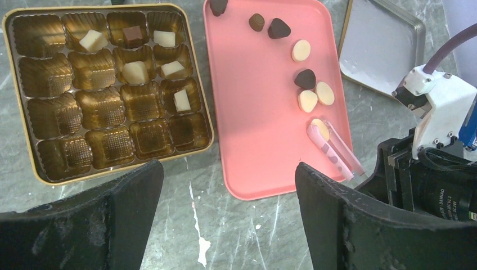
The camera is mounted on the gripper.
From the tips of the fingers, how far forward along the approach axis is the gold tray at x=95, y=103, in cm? 12.9 centimetres
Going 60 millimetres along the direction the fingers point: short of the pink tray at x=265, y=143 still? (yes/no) yes
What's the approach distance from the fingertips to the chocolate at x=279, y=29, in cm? 28.5 centimetres
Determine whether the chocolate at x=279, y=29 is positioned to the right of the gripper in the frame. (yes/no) yes
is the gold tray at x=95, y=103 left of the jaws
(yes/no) yes
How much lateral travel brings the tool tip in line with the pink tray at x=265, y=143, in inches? right 1.8 inches
